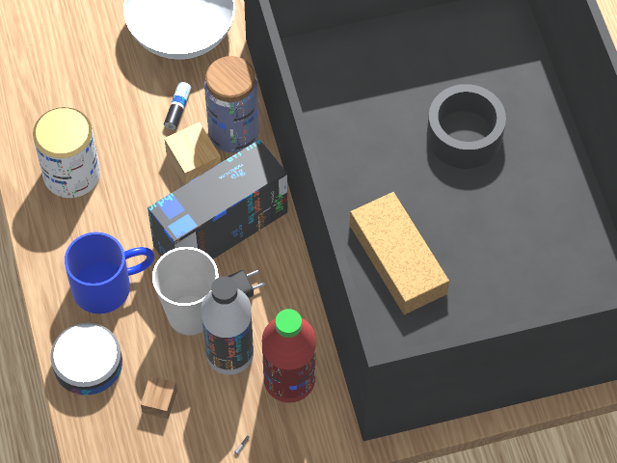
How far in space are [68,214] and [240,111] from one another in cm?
26.2

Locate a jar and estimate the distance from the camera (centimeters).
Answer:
(231, 103), 228.4 centimeters

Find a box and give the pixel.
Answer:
[222, 204]

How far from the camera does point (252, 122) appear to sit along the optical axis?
234.0 centimetres

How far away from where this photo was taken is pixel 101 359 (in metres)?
2.213

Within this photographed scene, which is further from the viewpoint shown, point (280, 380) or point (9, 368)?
point (9, 368)

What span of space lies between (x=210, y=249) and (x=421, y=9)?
18.71 inches

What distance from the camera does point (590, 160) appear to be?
7.802 feet

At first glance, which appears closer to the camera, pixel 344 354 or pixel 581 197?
pixel 344 354

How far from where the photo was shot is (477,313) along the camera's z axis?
2.279 metres

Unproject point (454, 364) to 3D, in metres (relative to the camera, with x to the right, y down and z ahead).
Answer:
(0.165, 0.150, 2.063)

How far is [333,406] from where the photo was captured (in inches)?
87.50

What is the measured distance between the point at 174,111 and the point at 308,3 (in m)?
0.228

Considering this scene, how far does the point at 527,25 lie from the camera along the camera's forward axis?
2484 millimetres

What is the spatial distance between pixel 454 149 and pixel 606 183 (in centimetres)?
19.9

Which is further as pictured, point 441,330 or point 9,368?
point 9,368

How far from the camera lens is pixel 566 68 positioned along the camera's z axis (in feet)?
7.851

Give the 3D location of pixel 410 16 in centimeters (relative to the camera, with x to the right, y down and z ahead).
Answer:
(13.9, -29.2, 249.0)

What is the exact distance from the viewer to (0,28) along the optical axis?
248.3 cm
